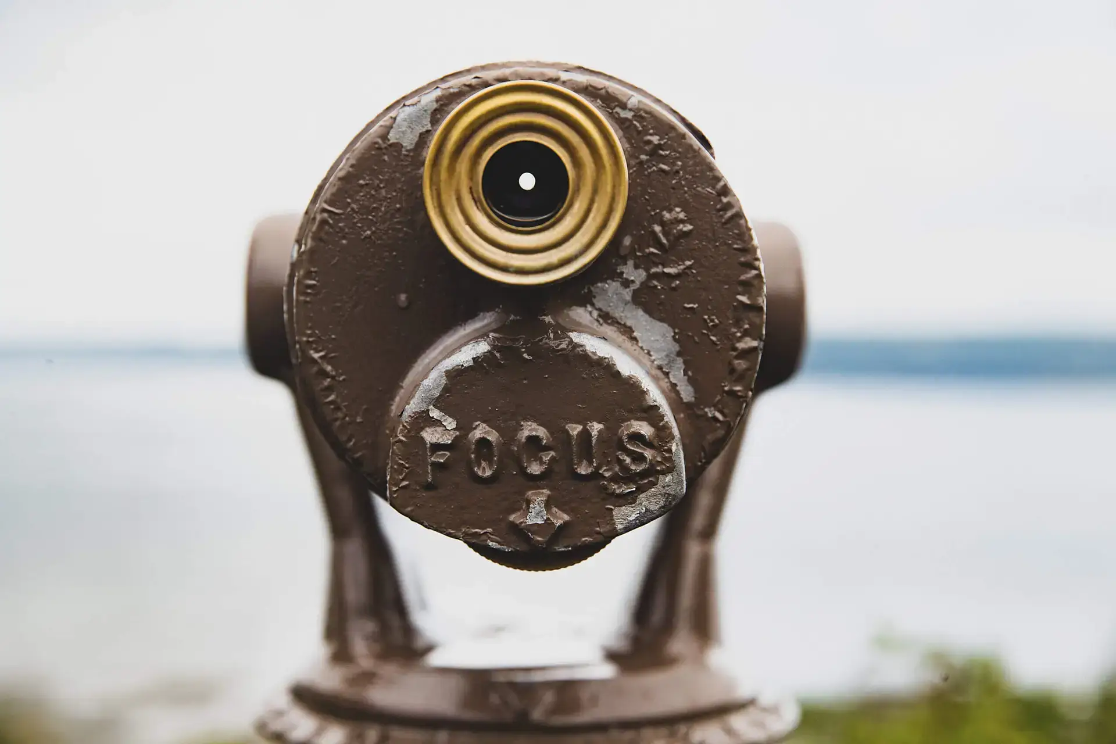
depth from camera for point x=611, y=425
Roughly 60.3 cm from the viewpoint.

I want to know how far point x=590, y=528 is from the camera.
60.6 cm.

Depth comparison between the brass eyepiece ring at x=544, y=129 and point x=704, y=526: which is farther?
Point x=704, y=526, I'd say.

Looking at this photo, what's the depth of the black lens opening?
The depth is 60.2 cm.

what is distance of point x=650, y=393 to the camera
I'd estimate 60.5 cm.

